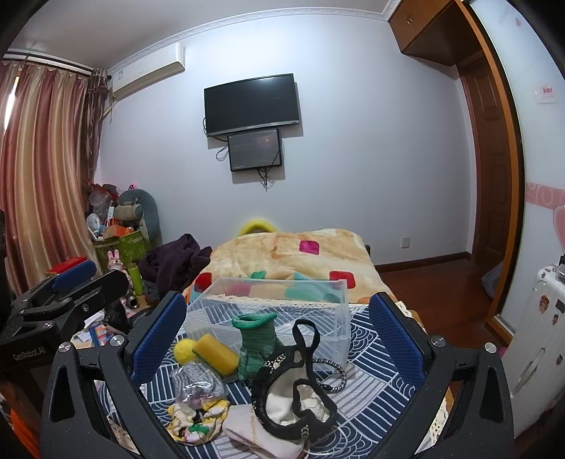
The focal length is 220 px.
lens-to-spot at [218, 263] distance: 0.87 meters
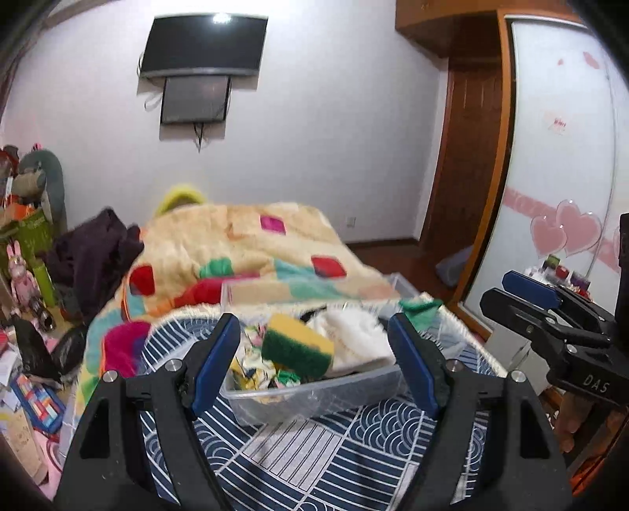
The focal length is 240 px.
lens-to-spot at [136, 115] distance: 0.94 meters
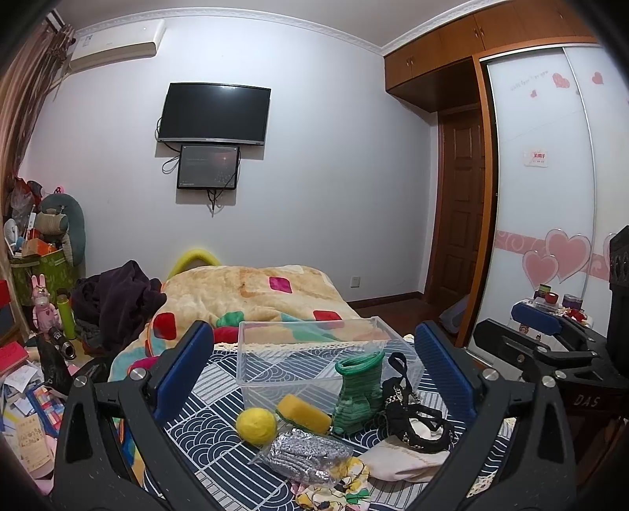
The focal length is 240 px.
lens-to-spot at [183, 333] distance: 0.61 meters
